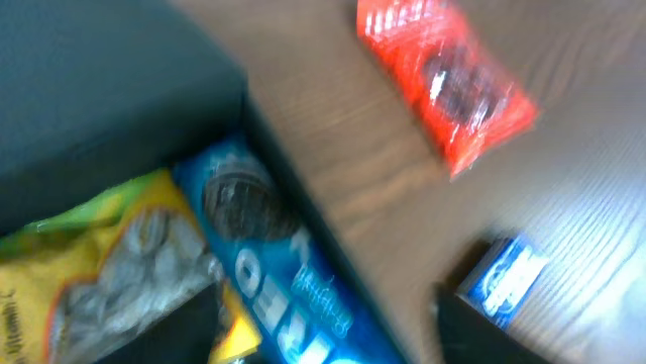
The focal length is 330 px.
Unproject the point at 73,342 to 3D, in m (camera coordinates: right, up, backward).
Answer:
(-0.103, -0.065, -0.132)

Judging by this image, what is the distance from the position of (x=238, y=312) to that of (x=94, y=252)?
75 mm

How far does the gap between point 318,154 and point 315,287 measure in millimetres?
111

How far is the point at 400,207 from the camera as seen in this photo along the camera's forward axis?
0.254 m

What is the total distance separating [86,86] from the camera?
0.474 ft

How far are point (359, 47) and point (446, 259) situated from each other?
193 millimetres

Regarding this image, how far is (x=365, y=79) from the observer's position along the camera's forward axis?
0.281 meters

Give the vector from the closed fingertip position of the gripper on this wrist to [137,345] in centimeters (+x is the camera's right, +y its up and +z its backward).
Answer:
(-3.3, 0.4, 3.7)

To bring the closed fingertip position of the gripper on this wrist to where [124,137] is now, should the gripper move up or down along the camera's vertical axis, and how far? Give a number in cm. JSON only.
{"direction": "up", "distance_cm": 5.2}

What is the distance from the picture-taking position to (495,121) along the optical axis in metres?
0.273

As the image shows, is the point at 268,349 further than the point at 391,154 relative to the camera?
No

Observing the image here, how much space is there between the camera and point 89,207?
0.546 feet

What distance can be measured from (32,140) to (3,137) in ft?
0.037

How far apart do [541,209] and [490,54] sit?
168mm

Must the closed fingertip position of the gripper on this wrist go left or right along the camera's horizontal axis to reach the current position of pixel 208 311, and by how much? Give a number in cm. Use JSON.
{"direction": "left", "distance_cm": 2.7}

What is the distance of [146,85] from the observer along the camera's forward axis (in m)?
0.147

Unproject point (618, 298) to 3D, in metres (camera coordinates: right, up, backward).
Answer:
(0.268, -0.107, -0.297)

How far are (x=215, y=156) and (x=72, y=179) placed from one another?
6.0cm

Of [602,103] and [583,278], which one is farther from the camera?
[602,103]

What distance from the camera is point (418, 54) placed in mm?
271

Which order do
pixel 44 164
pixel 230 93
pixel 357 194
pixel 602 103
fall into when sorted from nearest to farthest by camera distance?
pixel 44 164 → pixel 230 93 → pixel 357 194 → pixel 602 103

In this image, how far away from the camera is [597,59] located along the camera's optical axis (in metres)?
0.406

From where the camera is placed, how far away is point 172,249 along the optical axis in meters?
0.161

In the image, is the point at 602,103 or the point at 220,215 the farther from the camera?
the point at 602,103

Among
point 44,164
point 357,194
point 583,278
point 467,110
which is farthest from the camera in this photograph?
point 583,278

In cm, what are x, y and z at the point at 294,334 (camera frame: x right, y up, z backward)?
(-1.5, -7.1, -15.4)

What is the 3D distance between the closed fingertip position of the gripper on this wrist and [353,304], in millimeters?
79
